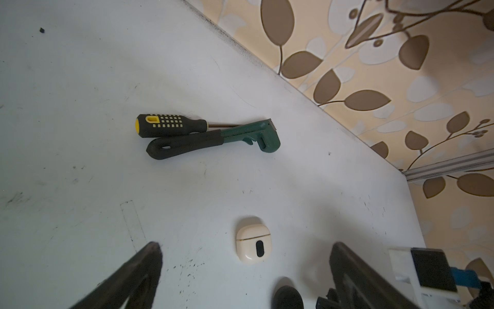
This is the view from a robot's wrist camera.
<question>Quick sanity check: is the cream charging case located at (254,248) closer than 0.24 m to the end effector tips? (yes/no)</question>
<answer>Yes</answer>
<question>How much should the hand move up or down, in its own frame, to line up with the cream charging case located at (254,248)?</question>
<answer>0.120 m down</answer>
